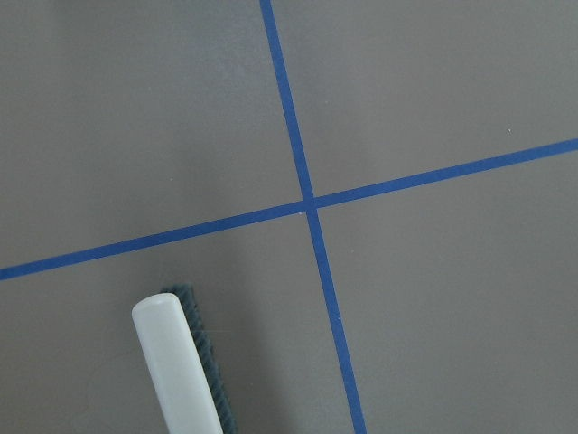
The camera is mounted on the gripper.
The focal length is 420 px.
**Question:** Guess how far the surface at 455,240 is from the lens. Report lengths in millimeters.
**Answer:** around 362 millimeters

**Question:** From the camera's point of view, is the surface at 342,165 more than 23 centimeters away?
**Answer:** yep

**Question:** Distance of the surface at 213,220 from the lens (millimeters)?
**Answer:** around 366 millimeters

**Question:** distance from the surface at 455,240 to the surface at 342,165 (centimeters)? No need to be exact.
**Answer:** around 12 centimeters

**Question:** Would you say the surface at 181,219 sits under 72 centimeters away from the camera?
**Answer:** yep

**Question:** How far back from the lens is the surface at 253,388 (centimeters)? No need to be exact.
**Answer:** around 36 centimeters

